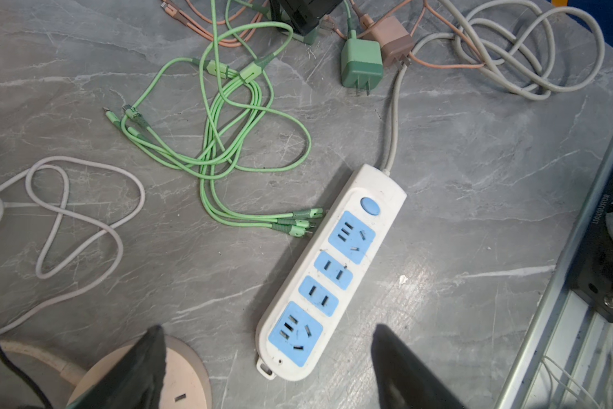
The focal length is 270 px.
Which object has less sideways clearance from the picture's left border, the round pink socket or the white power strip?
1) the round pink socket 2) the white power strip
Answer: 1) the round pink socket
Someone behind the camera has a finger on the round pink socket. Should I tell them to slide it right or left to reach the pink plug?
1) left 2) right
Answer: 2) right
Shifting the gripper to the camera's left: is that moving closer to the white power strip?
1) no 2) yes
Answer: 1) no
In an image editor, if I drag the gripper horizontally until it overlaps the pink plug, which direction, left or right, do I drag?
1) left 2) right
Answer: 2) right
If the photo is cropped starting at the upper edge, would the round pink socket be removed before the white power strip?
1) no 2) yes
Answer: 1) no
